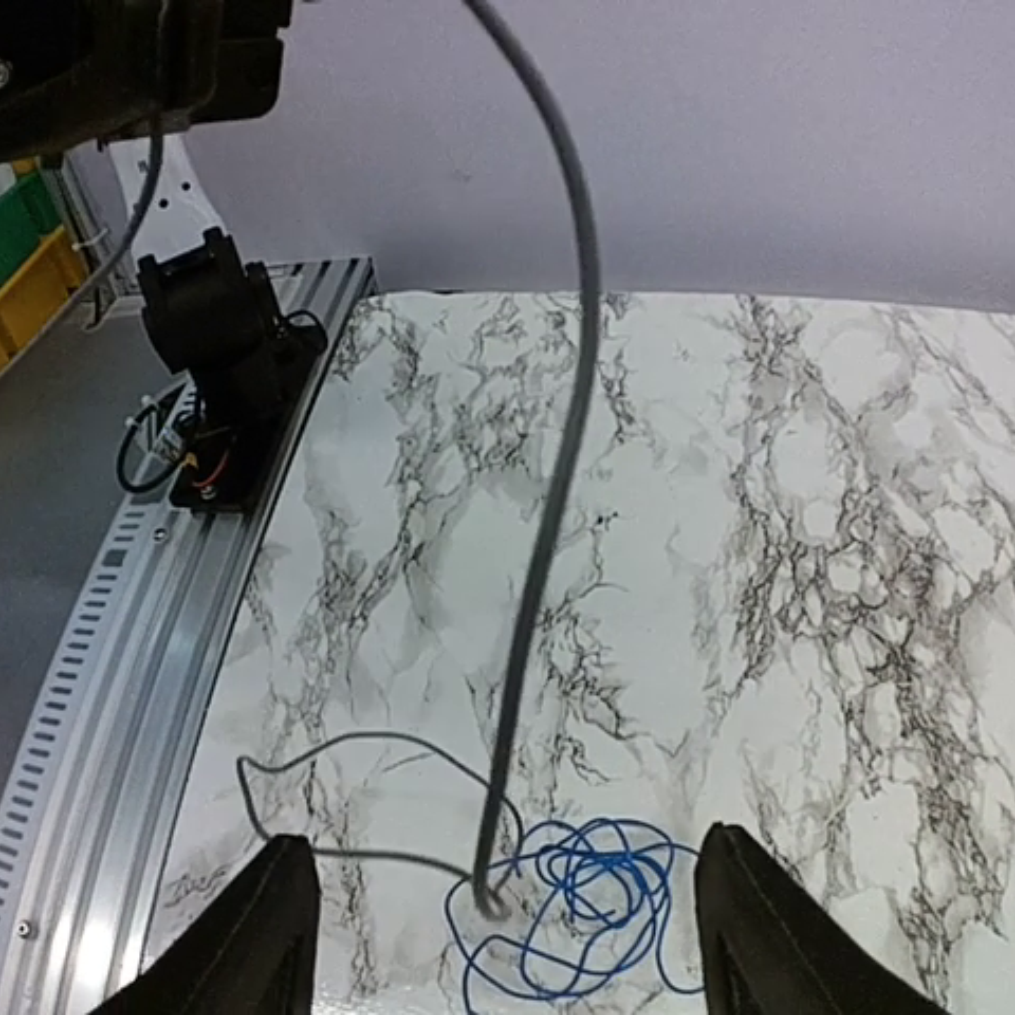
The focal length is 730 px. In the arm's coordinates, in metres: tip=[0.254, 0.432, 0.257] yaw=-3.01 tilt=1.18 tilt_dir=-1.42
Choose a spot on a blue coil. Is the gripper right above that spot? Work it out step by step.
Blue coil: at (588, 861)
Going straight down, the gripper lands at: (541, 986)
Gap right in the picture ≈ 0.024 m
Gap up in the picture ≈ 0.058 m
Picture right, in the arm's axes = (cos(yaw), sin(yaw)) = (cos(-3.01), sin(-3.01)) = (-0.991, -0.131)
Picture up, in the arm's axes = (-sin(yaw), cos(yaw)) = (0.131, -0.991)
Move = gap right * picture right + gap up * picture up = 0.024 * (-0.991, -0.131) + 0.058 * (0.131, -0.991) = (-0.016, -0.061) m
New position = tip + move = (0.254, 0.432) + (-0.016, -0.061) = (0.238, 0.371) m
Distance to move = sqrt((-0.016)^2 + (-0.061)^2) = 0.063 m
Lined up (within 0.02 m)? 0.063 >= 0.02, so no
